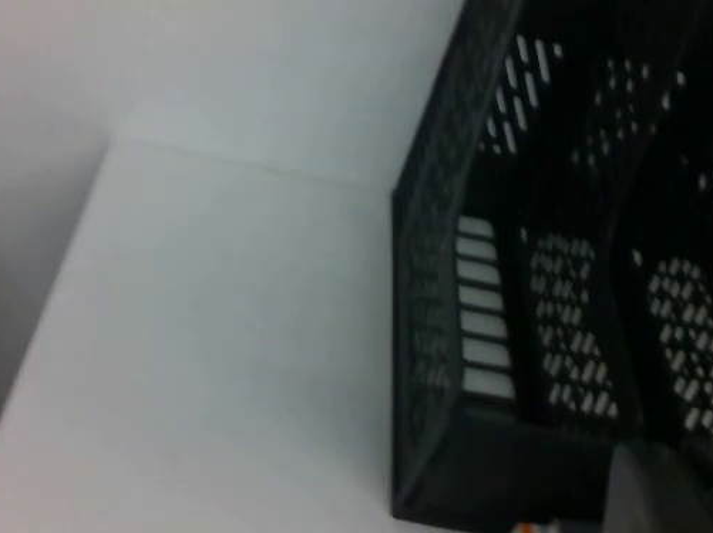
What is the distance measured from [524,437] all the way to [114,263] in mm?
278

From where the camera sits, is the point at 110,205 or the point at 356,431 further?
the point at 110,205

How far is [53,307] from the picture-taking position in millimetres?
490

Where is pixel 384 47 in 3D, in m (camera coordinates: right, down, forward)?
(0.018, -0.140, 0.545)

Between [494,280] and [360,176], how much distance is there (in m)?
0.12

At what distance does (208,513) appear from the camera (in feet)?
1.37

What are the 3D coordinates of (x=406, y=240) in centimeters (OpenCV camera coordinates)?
(3.2, -1.7, 55.5)

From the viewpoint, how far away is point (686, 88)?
0.57 m

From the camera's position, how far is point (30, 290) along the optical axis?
26.52 inches

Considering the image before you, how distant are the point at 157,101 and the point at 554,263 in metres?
0.28

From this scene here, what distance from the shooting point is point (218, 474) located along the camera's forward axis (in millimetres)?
434

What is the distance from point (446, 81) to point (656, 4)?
12.8cm

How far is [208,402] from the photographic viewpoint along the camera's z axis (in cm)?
46.5

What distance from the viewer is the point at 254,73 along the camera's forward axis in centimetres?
55.8

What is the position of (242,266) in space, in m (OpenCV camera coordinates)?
(-0.074, 0.000, 0.550)

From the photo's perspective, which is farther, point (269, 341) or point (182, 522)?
point (269, 341)

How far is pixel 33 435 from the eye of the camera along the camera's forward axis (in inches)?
16.81

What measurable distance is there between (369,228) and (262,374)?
16.2 cm

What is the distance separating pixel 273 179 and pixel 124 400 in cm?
22.1

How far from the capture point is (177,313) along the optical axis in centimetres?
50.8

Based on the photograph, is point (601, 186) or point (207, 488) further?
point (601, 186)
